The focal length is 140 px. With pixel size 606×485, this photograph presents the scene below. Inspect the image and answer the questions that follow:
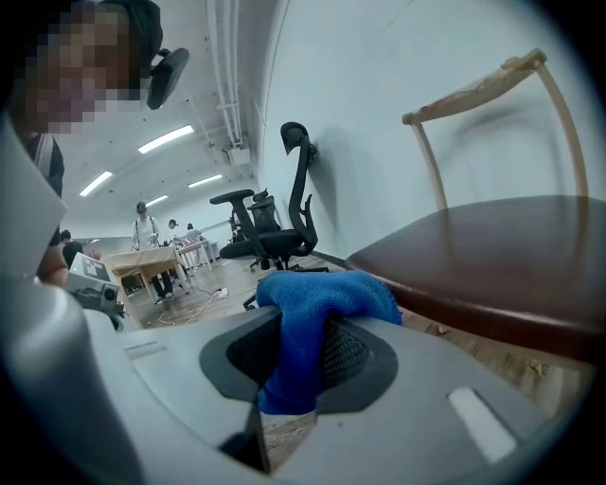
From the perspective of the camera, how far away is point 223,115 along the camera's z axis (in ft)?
6.06

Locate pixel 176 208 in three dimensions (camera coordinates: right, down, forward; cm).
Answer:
(-444.7, -104.4, 401.5)

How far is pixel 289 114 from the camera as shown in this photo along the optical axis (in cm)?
109.9

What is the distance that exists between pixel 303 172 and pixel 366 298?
814mm

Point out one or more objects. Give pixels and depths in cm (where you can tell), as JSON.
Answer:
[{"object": "cloth", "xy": [308, 323], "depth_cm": 7.9}, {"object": "seat", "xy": [492, 257]}]

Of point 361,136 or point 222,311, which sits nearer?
point 361,136

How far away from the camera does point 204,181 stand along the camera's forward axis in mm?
4040

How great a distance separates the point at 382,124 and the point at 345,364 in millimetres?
718

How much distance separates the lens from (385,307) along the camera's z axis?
0.280 ft

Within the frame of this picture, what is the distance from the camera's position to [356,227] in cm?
85.1

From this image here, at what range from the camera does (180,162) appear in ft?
10.47

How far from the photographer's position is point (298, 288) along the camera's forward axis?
0.09 m

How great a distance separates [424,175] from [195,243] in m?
4.03

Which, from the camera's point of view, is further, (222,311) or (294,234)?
(222,311)

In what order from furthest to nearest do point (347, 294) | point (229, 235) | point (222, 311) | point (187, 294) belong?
point (229, 235) > point (187, 294) > point (222, 311) > point (347, 294)

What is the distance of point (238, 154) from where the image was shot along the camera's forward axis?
11.084ft

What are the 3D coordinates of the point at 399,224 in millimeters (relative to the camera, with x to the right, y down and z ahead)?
(423, -60, 559)

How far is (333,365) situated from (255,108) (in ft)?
10.85
